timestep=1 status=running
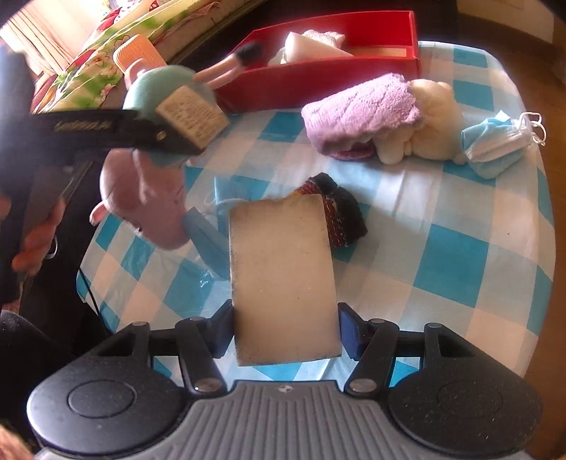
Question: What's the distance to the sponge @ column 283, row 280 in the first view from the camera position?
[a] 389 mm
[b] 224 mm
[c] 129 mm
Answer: [c]

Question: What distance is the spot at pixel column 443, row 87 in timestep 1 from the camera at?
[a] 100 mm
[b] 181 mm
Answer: [b]

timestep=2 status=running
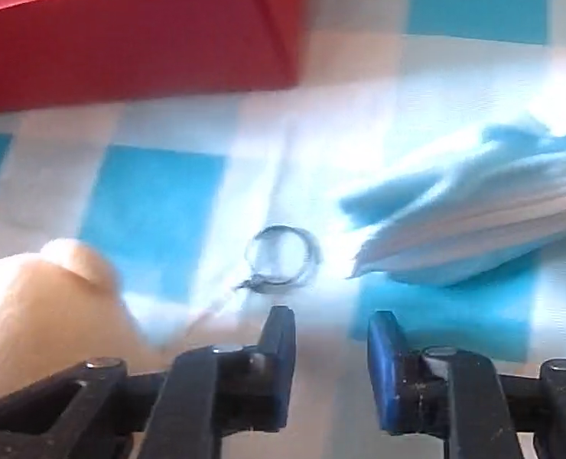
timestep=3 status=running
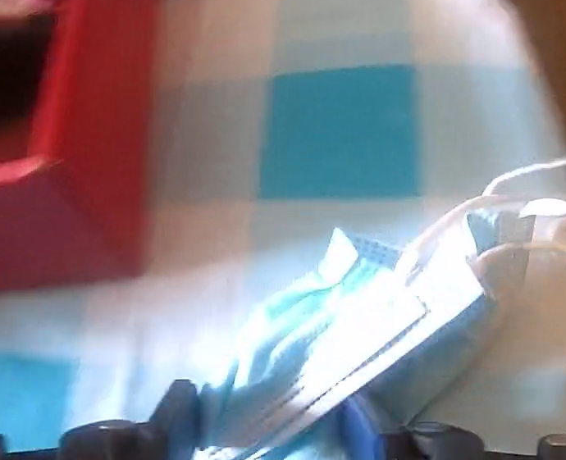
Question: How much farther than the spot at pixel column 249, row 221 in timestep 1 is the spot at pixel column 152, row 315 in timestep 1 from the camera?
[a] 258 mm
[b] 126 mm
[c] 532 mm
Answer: [b]

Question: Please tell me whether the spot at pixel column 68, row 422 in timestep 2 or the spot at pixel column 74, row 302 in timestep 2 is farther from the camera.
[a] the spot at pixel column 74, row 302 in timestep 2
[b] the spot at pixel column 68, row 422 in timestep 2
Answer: [a]

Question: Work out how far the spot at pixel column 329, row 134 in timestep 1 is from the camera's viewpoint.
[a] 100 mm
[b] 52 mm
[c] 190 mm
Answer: [c]

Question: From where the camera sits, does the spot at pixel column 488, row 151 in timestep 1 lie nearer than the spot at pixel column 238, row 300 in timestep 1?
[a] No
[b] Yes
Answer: [a]

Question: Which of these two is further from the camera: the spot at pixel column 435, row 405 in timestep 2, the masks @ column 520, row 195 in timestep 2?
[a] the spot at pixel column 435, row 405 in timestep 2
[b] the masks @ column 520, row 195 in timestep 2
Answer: [b]

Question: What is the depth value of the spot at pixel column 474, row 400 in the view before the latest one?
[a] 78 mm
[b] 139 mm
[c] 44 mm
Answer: [a]

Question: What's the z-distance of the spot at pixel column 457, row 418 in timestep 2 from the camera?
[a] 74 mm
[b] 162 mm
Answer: [a]

